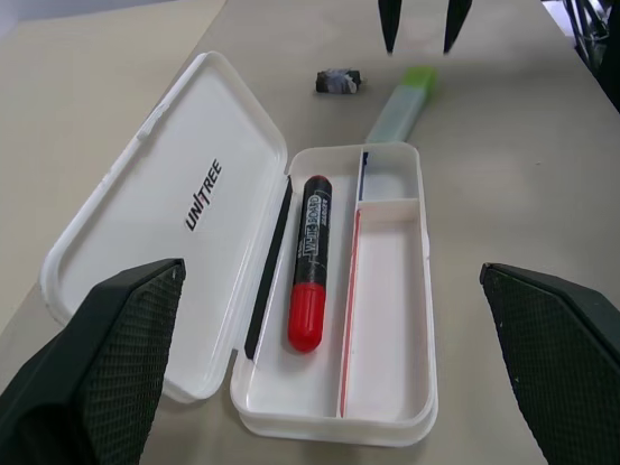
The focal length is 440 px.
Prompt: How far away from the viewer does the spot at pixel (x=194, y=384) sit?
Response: about 170 millimeters

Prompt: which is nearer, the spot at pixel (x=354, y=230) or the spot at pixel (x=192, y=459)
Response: the spot at pixel (x=192, y=459)

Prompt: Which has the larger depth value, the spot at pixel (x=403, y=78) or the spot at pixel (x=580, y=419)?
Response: the spot at pixel (x=403, y=78)

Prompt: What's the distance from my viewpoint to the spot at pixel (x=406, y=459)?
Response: about 164 millimeters

